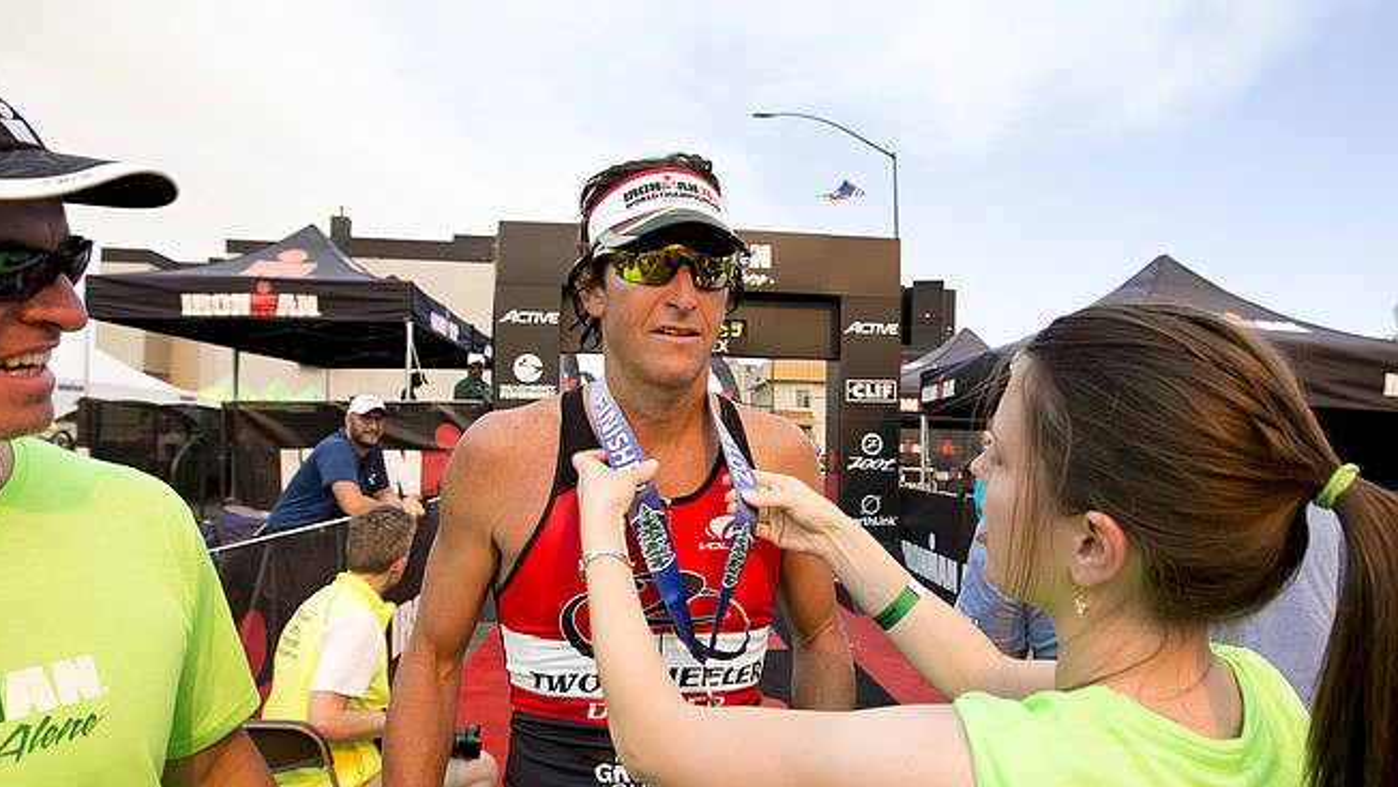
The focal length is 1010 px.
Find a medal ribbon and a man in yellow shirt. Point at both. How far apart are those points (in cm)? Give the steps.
Medal ribbon: pixel (659, 528), depth ≈ 123.5 cm
Man in yellow shirt: pixel (361, 700), depth ≈ 251.2 cm
Offset across the image ≈ 82.5 cm
Depth offset = 251.2 − 123.5 = 127.7 cm
Total distance = √(offset across the image² + depth offset²) = √(82.5² + 127.7²) = 152.0 cm
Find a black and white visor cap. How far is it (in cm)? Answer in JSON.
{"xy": [661, 213], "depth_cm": 136.0}
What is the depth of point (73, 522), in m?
1.016
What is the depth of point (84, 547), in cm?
100.7
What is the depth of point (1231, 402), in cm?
88.9
